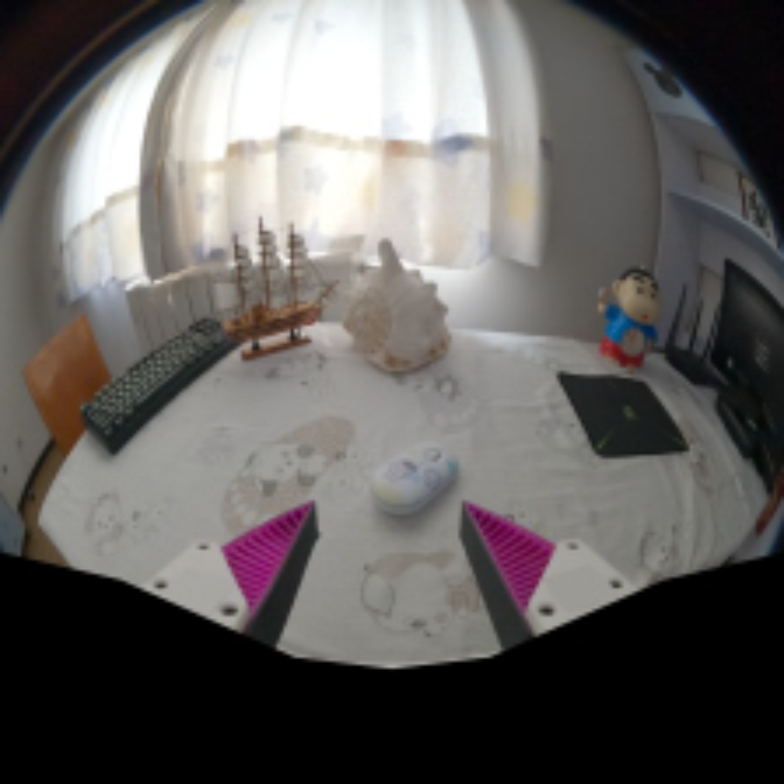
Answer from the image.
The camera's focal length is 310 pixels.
which nearer the small figurine at (628, 320) or the black keyboard at (152, 383): the black keyboard
viewer distance to the model sailing ship at (274, 302): 49.0 cm
the small white mouse at (418, 477) depth: 28.4 cm
the large seashell at (397, 323) width (real): 17.5 cm
the dark square mouse mat at (628, 421) distance to camera: 38.7 cm
